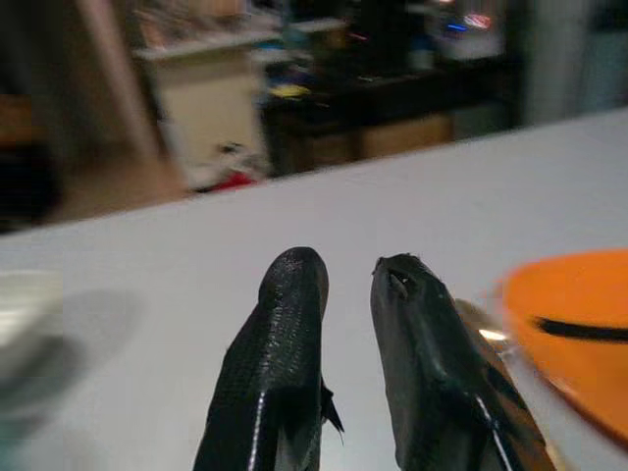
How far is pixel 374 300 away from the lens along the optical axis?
0.100 m

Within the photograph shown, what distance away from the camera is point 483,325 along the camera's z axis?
11.30 inches

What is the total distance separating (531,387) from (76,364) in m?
0.344

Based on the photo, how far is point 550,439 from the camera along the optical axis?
0.730 ft

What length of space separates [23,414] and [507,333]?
35.6cm

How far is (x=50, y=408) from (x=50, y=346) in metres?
0.080

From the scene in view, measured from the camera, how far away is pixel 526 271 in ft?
1.126

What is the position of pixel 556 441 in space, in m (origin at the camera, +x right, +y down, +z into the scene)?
(0.131, 0.114, 0.221)

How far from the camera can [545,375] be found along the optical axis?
0.256 m

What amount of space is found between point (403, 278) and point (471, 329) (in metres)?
0.016

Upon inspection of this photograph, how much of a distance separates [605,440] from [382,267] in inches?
8.65

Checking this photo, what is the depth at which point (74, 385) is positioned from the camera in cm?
31.0

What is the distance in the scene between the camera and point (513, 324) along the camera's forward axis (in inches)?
11.66

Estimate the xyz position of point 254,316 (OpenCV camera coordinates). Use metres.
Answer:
(-0.012, 0.015, 0.072)

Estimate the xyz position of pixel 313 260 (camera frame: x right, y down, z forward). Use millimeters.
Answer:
(-1, 5, 84)

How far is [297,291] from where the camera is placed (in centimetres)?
7.4

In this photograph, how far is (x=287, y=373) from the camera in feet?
0.197
